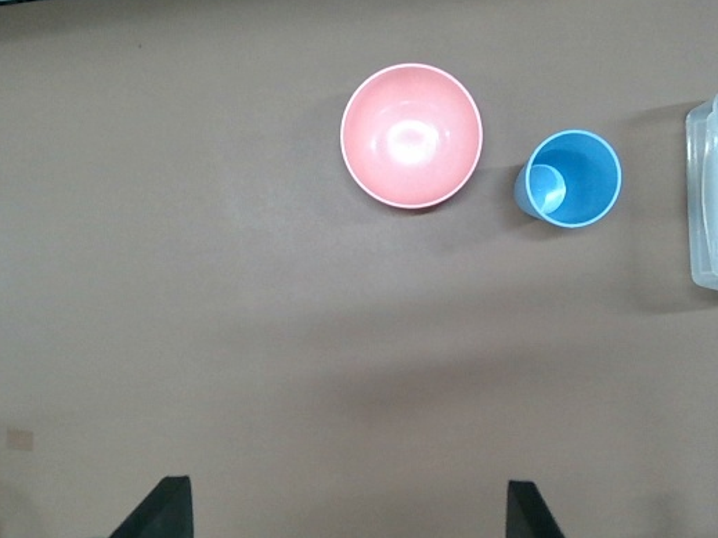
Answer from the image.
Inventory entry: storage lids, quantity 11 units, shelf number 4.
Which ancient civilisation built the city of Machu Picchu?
Machu Picchu was built by the Inca civilisation.
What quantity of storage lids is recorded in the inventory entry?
The recorded quantity of storage lids is 11 units.
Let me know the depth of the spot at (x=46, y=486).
Roughly 0.610 m.
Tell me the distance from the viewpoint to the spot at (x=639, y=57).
I'd say 0.552 m.
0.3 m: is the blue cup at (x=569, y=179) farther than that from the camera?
Yes.
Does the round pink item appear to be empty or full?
The round pink item appears to be empty.
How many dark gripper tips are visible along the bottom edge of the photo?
Two gripper tips
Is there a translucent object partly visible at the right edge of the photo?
Yes, a translucent object is partly visible at the right edge.
